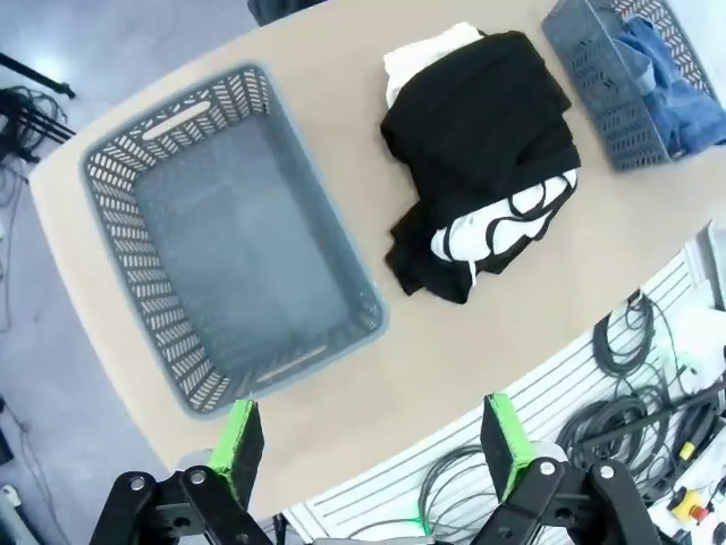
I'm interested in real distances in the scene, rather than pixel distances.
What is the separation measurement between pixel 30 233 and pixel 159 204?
50.02 inches

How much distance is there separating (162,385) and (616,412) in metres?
0.804

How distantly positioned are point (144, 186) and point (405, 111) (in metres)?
0.333

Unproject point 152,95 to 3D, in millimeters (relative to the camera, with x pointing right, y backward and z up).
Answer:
(-279, -468, 241)

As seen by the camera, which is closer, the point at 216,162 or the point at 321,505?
the point at 216,162

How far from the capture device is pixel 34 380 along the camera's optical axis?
1.223 metres

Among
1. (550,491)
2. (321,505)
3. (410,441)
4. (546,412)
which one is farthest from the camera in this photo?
(546,412)

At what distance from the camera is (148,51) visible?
4.159 feet

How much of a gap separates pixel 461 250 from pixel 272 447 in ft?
1.126

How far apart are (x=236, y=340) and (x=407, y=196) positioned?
27.6 cm

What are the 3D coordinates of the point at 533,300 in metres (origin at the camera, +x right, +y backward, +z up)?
(0.238, -0.529, -0.034)

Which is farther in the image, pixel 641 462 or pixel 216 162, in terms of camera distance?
pixel 641 462

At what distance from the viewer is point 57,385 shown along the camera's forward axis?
48.68 inches

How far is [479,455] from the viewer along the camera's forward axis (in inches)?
26.48

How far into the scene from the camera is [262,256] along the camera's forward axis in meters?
0.485

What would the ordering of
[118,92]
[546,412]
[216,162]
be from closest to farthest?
[216,162] < [546,412] < [118,92]

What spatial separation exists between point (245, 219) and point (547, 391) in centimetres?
59.9

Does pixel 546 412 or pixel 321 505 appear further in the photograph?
pixel 546 412

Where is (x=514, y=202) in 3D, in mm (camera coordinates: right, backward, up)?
(183, -459, 86)

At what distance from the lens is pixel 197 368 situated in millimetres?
433

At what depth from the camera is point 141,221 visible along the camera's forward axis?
45.3cm

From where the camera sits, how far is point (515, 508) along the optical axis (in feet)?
0.260

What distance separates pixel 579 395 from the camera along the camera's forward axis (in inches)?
27.54
